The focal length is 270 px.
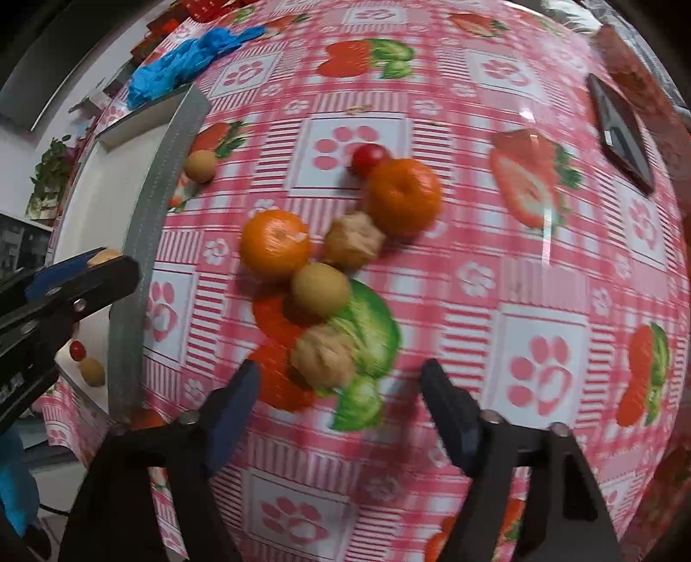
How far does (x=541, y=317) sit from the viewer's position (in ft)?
0.380

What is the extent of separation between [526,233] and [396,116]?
0.114 meters

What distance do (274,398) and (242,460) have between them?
5.4cm

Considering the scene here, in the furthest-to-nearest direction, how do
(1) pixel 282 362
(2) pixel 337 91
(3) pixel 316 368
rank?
(2) pixel 337 91 > (1) pixel 282 362 > (3) pixel 316 368

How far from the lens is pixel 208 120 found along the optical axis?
0.187m

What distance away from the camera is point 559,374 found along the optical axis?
0.109m

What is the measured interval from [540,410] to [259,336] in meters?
0.169

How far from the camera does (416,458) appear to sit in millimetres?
121

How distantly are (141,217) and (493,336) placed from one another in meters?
0.241

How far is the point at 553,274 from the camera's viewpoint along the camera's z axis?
0.117 meters

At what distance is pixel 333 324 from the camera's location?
140 millimetres

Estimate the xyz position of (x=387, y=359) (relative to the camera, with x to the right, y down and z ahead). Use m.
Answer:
(0.024, 0.033, 0.132)

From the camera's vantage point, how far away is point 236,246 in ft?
0.520

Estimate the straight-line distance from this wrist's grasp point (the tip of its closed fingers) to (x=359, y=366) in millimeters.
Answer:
10

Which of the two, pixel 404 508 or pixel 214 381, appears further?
pixel 214 381

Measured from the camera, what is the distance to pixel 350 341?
135 mm

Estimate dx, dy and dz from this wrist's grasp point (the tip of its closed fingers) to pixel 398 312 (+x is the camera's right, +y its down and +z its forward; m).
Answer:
(0.029, -0.028, 0.005)

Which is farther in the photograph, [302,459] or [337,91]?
[337,91]

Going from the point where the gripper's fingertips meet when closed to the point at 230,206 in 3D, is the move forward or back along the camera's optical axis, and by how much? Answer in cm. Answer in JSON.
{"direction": "forward", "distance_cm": 3.5}

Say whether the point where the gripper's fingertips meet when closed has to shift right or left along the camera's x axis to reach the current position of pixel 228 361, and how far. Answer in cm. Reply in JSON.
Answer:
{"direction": "left", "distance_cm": 6.9}

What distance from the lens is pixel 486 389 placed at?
0.388 feet

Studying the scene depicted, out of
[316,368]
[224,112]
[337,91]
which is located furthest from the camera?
[224,112]

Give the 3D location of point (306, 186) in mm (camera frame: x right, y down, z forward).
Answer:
(-20, -67, 155)

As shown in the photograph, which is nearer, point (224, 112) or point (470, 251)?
point (470, 251)

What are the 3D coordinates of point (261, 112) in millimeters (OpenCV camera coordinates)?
(-63, -149, 174)

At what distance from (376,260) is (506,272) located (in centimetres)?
7.3

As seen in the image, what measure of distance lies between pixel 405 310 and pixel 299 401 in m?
0.075
